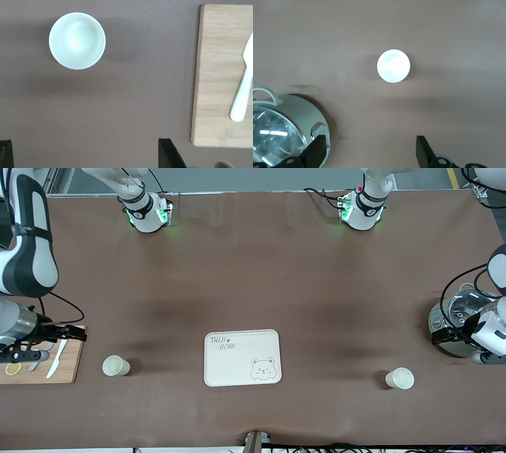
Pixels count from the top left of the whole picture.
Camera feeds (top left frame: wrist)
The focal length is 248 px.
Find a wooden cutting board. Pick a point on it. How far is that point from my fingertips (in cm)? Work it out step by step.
Where the fingertips would meet: pixel (85, 142), depth ≈ 16.4 cm
Wooden cutting board: pixel (214, 83), depth ≈ 40.0 cm
Ahead = object depth − fingertip depth = 40.0 − 16.4 = 23.6 cm
Right of the fingertips ≈ 19.6 cm
Down from the fingertips ≈ -1.0 cm
Distance = √(ahead² + right² + down²) = √(23.6² + 19.6² + (-1.0)²) = 30.7 cm
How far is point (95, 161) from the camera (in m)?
0.436
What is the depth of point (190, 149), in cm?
42.9
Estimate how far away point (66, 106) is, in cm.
42.5
